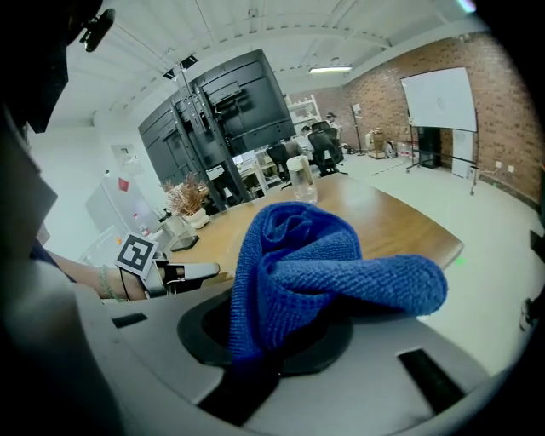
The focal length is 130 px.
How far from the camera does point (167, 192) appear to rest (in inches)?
19.99

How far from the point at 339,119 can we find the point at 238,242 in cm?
450.2

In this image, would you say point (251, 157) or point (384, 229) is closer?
point (384, 229)

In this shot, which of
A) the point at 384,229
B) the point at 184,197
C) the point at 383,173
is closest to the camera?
the point at 384,229

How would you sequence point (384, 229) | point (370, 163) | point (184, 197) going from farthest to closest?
point (370, 163), point (184, 197), point (384, 229)

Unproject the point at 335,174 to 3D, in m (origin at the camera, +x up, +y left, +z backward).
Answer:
(0.217, -0.332, -0.599)

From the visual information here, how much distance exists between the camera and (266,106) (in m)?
0.666

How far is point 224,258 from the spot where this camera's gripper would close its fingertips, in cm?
27.8

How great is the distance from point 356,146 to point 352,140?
0.717 feet

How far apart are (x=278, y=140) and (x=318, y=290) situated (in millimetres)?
857

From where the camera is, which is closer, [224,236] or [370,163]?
[224,236]

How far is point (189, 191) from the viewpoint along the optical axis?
54.1cm

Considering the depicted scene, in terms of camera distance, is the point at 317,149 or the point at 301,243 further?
the point at 317,149

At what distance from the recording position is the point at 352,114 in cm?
284.6

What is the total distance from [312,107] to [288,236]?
13.310ft

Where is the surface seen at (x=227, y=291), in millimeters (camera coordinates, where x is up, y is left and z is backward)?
(-49, 28, -74)

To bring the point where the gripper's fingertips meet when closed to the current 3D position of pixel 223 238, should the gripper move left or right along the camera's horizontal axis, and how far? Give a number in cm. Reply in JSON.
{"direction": "left", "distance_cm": 16.7}

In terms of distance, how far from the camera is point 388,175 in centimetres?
178.9

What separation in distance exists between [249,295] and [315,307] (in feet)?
0.120

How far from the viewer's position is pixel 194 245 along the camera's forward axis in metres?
0.481

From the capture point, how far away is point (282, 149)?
2.074 metres

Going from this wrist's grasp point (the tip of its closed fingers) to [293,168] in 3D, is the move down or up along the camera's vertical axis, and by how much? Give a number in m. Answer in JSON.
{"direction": "up", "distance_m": 0.201}

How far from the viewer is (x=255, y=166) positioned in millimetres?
2297

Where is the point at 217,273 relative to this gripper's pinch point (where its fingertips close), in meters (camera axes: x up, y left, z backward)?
(-0.069, 0.107, -0.144)

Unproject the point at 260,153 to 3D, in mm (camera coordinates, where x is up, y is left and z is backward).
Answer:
(1581, 270, -3039)

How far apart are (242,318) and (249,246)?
0.043 m

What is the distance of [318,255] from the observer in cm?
7.9
